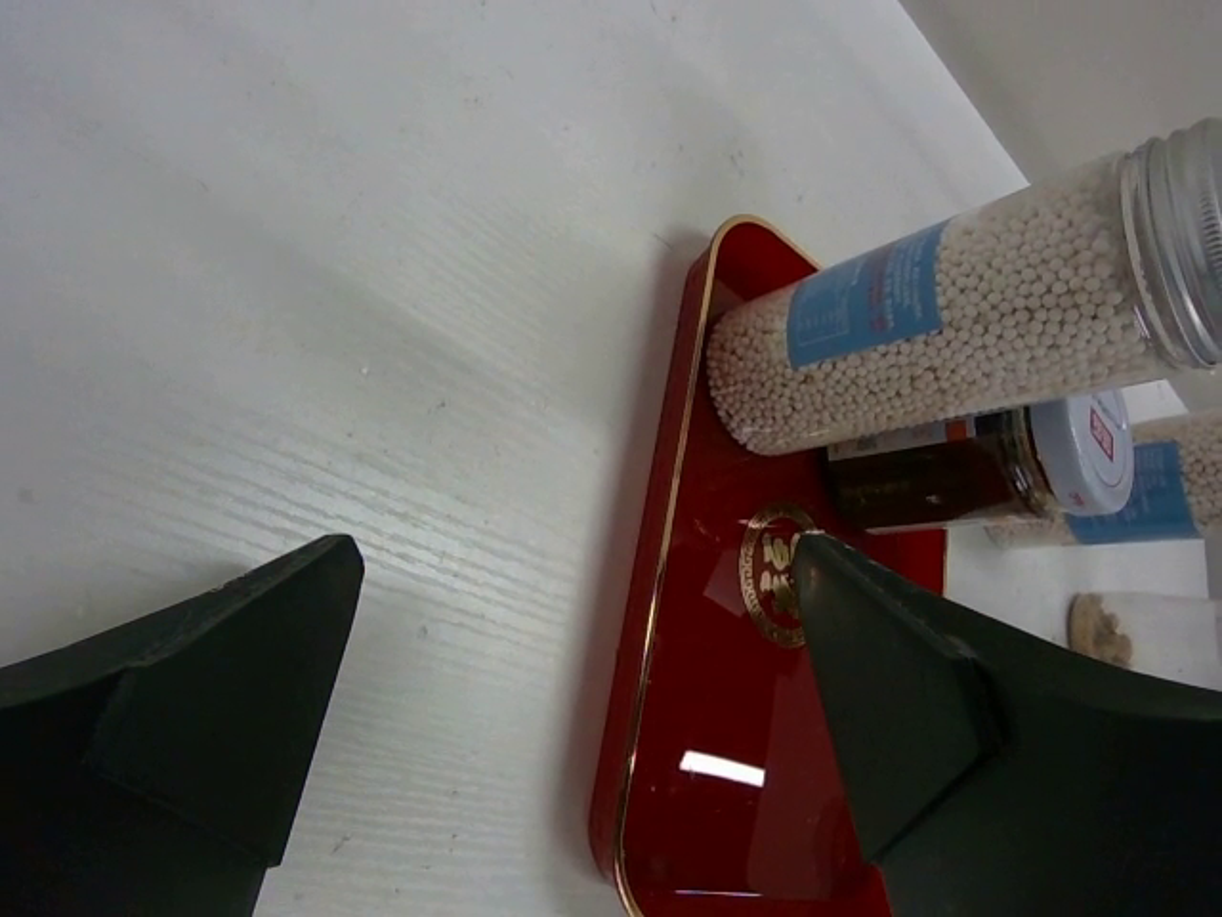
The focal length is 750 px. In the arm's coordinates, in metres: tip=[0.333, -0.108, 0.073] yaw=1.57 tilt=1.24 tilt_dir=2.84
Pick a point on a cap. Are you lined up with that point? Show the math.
Cap: pixel (1083, 438)
Spot straight below the gripper: (426, 577)
Gap right in the picture ~ 0.176 m
Gap up in the picture ~ 0.046 m
Picture right, in the arm's axes = (cos(yaw), sin(yaw)) = (cos(1.57), sin(1.57)) = (0.001, 1.000)
Picture up, in the arm's axes = (-sin(yaw), cos(yaw)) = (-1.000, 0.001)
Move = gap right * picture right + gap up * picture up = 0.176 * (0.001, 1.000) + 0.046 * (-1.000, 0.001) = (-0.046, 0.176) m
New position = tip + move = (0.333, -0.108) + (-0.046, 0.176) = (0.287, 0.068) m
Length of the move = sqrt((-0.046)**2 + 0.176**2) = 0.182 m
Lined up (within 0.02 m)? 0.182 >= 0.02, so no
